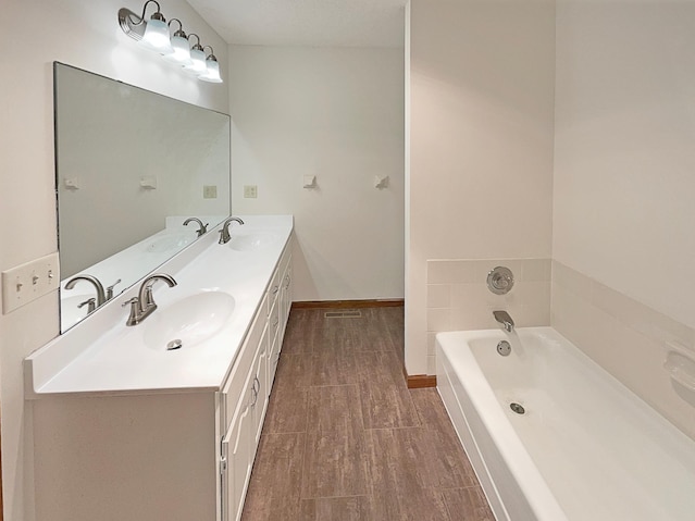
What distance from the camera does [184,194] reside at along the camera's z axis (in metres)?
3.13

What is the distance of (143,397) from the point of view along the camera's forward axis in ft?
4.68

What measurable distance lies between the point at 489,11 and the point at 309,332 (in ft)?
8.84

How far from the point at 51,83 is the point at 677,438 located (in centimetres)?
259

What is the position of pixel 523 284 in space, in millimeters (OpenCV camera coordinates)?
(1116, 152, 3001)

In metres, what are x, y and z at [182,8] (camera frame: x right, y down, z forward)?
(-1.03, -1.58, 2.96)

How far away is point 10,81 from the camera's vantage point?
1296mm

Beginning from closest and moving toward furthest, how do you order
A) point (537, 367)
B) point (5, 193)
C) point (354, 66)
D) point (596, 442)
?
point (5, 193), point (596, 442), point (537, 367), point (354, 66)

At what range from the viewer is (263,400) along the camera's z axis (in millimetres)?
2515

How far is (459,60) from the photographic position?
111 inches

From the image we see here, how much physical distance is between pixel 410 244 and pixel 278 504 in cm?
162

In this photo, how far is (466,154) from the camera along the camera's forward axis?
2889 mm

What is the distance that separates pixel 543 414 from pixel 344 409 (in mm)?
1097

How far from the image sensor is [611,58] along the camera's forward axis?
2292 millimetres

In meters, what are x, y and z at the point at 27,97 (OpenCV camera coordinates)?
(-0.93, -0.47, 1.37)

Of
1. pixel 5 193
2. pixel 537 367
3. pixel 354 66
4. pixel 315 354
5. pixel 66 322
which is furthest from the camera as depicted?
pixel 354 66

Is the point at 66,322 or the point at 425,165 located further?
the point at 425,165

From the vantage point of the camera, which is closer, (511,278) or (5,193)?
(5,193)

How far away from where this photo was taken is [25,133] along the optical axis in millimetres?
1367

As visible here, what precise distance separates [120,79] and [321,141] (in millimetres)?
2459

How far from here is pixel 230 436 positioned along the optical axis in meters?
1.61

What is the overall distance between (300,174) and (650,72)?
2962 millimetres

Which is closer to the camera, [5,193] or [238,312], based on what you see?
[5,193]
